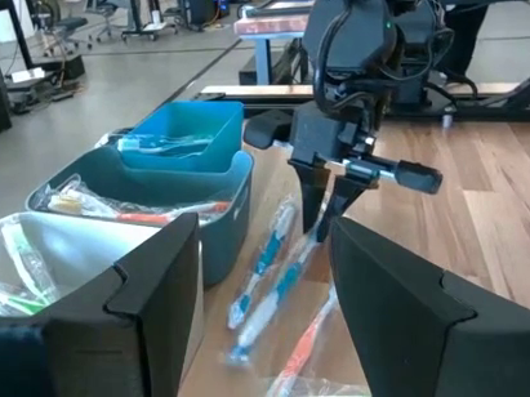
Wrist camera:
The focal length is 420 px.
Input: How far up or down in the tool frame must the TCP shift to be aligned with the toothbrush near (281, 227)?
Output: down 6.0 inches
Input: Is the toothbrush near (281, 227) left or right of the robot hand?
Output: right
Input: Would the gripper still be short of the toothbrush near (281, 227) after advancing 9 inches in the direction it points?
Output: yes
